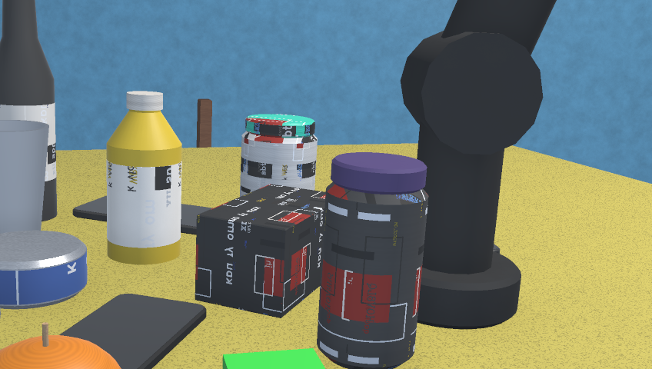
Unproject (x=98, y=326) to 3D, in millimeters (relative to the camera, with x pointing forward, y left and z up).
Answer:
(484, 148, -92)

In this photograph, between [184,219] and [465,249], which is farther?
[184,219]

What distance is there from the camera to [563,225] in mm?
838

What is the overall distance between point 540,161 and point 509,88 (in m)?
0.776

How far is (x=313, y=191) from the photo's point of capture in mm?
637

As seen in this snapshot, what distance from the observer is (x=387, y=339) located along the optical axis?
1.485 ft

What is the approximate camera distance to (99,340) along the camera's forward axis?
465mm

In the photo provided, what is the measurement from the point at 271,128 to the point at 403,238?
34.7cm

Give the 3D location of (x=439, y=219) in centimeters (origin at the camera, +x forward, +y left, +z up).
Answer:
(54.1, -8.2, -2.5)

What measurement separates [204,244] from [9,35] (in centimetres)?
31.6

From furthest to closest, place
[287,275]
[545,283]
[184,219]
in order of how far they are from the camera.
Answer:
[184,219] > [545,283] > [287,275]

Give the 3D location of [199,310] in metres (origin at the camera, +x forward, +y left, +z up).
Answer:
(0.519, 0.088, -0.088)

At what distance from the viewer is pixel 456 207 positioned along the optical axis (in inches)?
21.05

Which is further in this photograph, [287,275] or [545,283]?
[545,283]

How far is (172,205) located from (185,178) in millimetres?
329

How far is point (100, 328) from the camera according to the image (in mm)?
481

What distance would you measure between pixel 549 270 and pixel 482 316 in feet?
0.572

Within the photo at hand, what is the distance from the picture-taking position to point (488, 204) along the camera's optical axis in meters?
0.541

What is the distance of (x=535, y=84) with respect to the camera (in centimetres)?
50.5

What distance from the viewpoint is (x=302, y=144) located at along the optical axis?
0.769 m

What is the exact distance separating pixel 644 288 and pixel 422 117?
0.281 meters

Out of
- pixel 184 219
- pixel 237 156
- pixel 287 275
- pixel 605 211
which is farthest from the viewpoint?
pixel 237 156

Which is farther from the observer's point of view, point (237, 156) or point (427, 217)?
point (237, 156)
